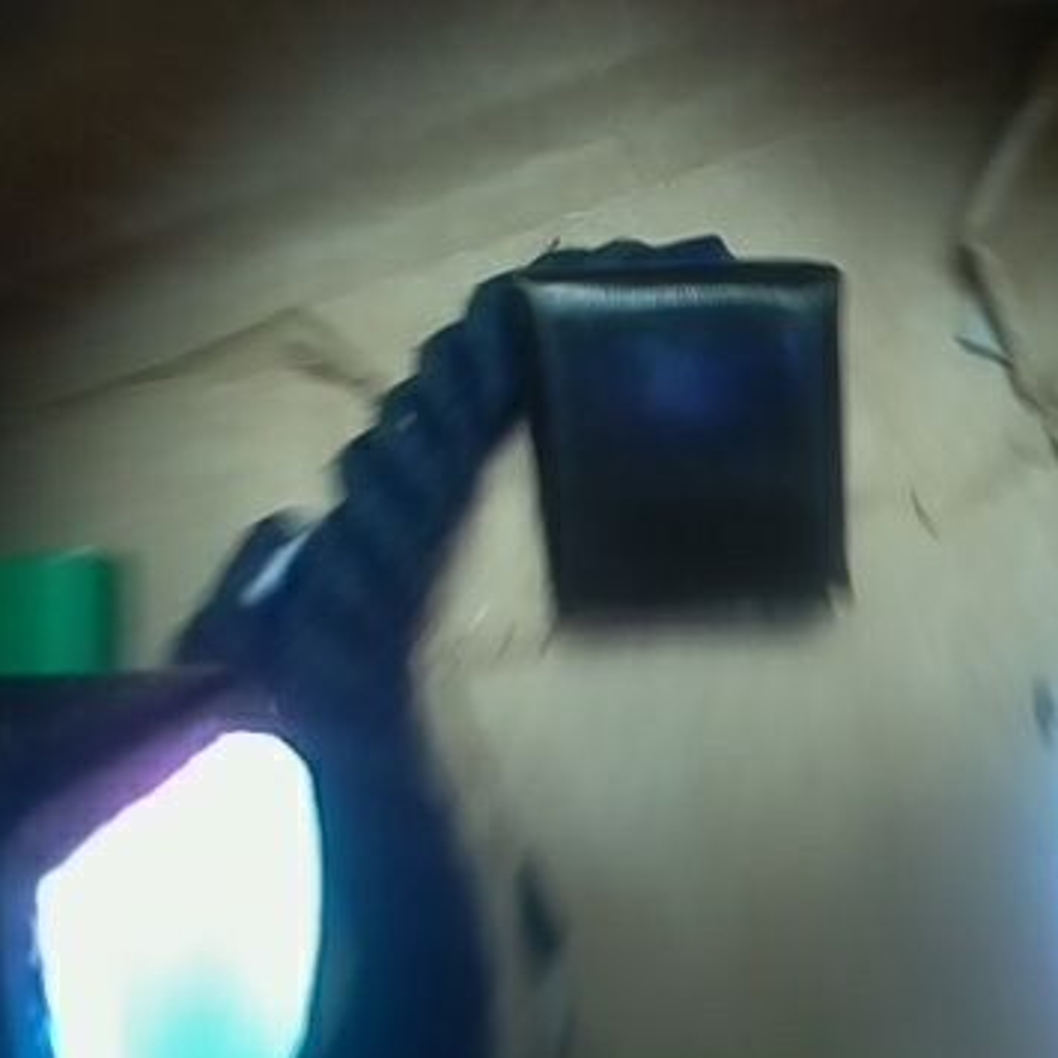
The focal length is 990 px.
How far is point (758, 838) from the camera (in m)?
0.142
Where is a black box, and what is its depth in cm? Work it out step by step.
Pixel: (689, 439)
Opposite edges: (532, 435), (842, 427)
Span in the image = √((842 - 532)² + (435 - 427)²) = 310 px
Real span ≈ 4.2 cm
Depth = focal length · real span / span in the image = 990 · 4.2 / 310 = 13.4 cm
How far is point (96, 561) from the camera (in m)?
0.130
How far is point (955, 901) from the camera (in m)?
0.141
